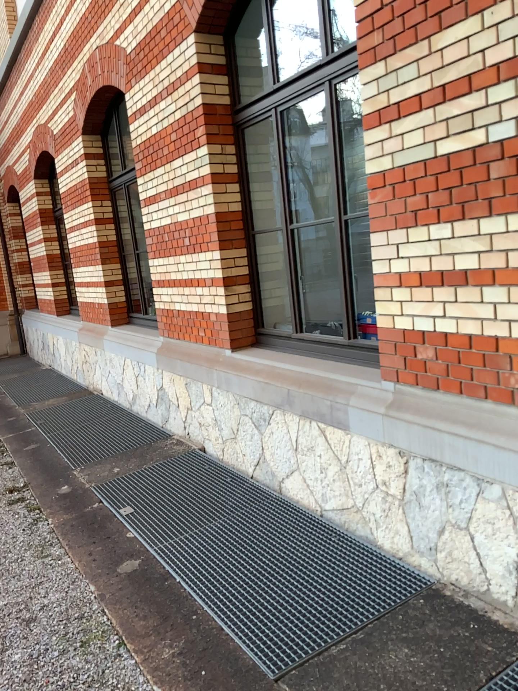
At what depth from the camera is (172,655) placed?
95.1 inches

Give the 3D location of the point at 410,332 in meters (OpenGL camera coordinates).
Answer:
(0.75, 0.03, -2.80)

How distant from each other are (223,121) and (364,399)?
2.47m

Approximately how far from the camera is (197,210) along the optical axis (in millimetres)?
4613

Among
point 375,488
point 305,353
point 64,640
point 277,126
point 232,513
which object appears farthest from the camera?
point 277,126

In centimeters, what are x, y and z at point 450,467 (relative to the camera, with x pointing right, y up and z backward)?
(87, -58, -259)

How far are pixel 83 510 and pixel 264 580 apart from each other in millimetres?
1682

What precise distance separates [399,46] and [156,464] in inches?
138

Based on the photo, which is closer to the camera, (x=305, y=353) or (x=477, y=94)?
(x=477, y=94)

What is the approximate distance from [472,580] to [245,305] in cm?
257

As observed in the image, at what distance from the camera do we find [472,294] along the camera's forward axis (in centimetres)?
244

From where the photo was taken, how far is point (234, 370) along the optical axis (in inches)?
169

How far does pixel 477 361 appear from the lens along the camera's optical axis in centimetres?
249

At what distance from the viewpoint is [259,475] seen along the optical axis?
4.13m

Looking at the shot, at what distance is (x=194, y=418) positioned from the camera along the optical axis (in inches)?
196

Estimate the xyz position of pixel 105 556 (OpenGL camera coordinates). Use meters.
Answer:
(-0.89, -1.27, -3.33)

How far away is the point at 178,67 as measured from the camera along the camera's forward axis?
4.53 metres

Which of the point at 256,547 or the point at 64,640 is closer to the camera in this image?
the point at 64,640

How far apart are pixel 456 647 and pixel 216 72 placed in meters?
3.94

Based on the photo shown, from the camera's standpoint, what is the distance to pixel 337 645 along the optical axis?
2.34 meters

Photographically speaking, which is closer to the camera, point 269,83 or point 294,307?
point 269,83

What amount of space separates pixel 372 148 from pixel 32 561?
9.89ft

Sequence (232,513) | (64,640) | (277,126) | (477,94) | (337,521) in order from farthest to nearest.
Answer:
(277,126)
(232,513)
(337,521)
(64,640)
(477,94)
